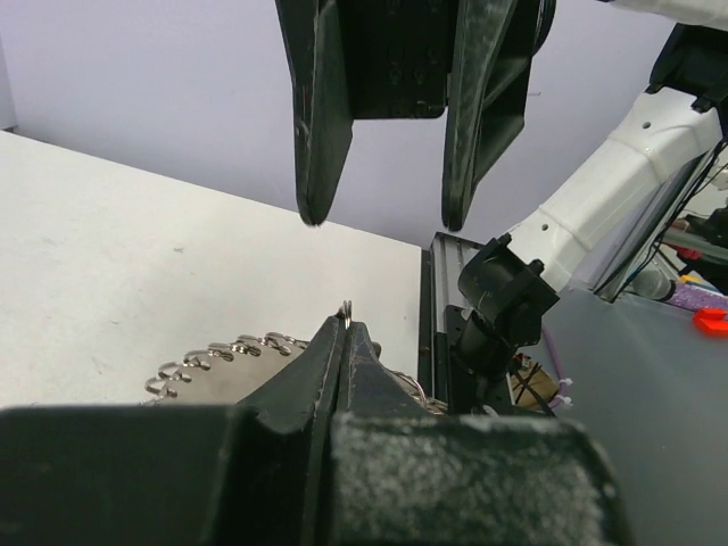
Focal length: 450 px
> What's the distance from my viewpoint to the spot at (460, 223) in cm?
About 13.2 centimetres.
> I'd like the distance from the camera to the spot at (284, 58). (Unit: cm)
About 64.4 centimetres.
> Check whether the spot at (173, 146) lies at a greater depth than the spot at (146, 266).
Yep.
> I need to know which of the spot at (556, 258) and the spot at (52, 77) is farther from the camera.
The spot at (52, 77).
> I want to know how far the spot at (679, 530) is from the spot at (52, 77). (Unit: cm)
About 100.1 centimetres.
> please estimate depth for the spot at (679, 530)
(Unit: cm)
About 40.9 centimetres.
